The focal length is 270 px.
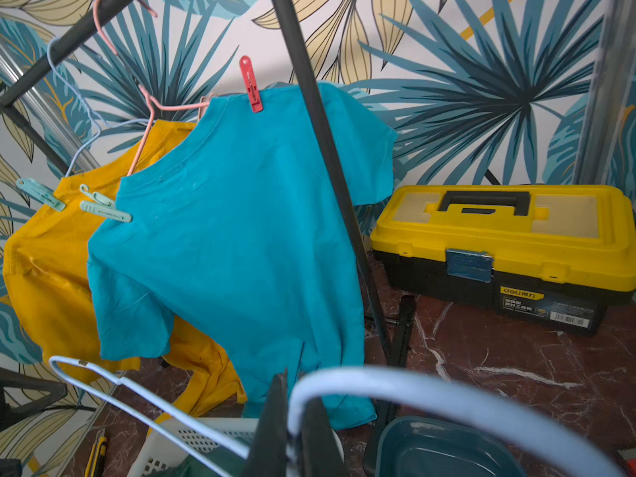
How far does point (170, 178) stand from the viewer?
1.085 ft

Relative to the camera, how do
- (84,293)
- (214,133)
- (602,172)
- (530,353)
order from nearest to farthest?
(214,133) → (84,293) → (530,353) → (602,172)

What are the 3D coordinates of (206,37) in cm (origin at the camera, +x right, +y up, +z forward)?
(-24.3, 40.5, 55.0)

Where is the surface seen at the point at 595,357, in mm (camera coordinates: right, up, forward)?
(418, -169, 457)

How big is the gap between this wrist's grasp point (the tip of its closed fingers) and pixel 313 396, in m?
0.02

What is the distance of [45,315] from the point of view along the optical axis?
36.1 cm

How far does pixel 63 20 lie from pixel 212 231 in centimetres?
65.6

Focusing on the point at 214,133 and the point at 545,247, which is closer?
the point at 214,133

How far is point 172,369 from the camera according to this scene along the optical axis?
2.212 ft

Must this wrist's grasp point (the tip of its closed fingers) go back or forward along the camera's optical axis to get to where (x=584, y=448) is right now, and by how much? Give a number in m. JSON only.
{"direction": "back", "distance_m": 0.035}

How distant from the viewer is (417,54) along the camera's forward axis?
1.742 ft

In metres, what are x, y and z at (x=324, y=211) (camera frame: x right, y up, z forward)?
(0.006, 0.037, 0.389)

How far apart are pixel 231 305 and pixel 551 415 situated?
49.4cm

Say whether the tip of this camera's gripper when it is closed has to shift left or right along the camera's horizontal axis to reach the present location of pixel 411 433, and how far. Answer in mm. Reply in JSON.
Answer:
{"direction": "right", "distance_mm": 142}

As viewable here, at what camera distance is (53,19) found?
0.55 meters

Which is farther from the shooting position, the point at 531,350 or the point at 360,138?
the point at 531,350

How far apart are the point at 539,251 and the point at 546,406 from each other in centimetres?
21.0

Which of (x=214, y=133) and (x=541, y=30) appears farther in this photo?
(x=541, y=30)

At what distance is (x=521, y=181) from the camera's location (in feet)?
2.12

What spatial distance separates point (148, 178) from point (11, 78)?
70.2 cm

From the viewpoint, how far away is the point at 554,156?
1.984 feet

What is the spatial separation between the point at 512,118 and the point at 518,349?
1.339 ft

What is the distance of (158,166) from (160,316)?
0.24 m

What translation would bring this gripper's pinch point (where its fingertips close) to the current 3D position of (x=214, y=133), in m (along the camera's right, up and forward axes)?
(-0.120, 0.171, 0.224)

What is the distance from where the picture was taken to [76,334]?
15.42 inches

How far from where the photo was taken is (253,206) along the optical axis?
0.37 metres

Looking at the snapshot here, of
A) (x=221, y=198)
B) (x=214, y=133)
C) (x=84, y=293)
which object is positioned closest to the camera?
(x=214, y=133)
